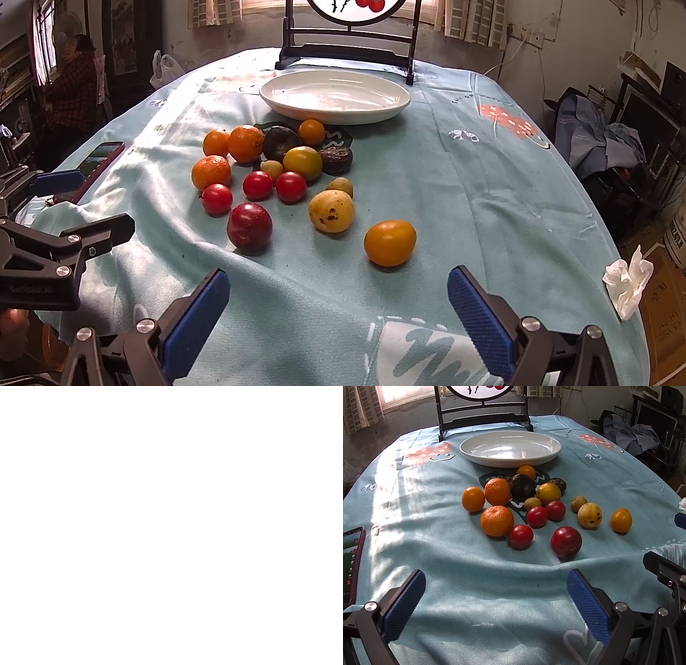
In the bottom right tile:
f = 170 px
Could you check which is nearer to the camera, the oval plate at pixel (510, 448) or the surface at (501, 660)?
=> the surface at (501, 660)
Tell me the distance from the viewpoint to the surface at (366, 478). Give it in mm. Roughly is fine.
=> 342 mm
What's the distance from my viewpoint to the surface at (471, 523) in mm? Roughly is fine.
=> 257 mm
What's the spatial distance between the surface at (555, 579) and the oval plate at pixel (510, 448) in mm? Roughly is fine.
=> 377 mm
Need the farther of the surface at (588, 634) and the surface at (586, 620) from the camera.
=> the surface at (588, 634)
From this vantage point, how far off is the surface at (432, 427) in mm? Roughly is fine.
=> 679 mm
